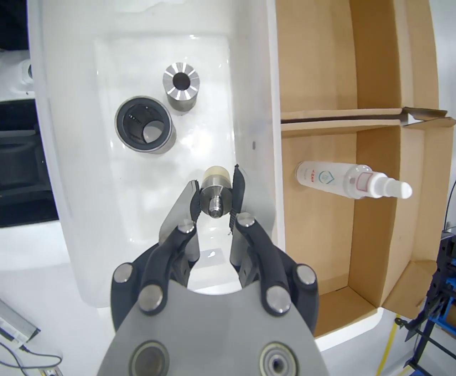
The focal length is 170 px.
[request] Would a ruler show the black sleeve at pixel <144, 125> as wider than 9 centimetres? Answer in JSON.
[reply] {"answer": false}
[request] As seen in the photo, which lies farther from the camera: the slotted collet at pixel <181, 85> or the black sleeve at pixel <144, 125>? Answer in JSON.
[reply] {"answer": "black sleeve"}
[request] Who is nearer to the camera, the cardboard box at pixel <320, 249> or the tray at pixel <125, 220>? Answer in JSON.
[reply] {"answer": "tray"}
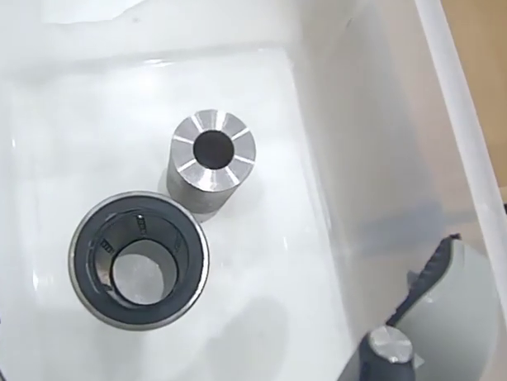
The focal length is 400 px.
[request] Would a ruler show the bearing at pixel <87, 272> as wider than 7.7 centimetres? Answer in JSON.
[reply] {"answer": false}
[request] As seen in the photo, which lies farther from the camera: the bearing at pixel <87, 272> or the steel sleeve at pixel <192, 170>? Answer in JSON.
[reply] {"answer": "steel sleeve"}
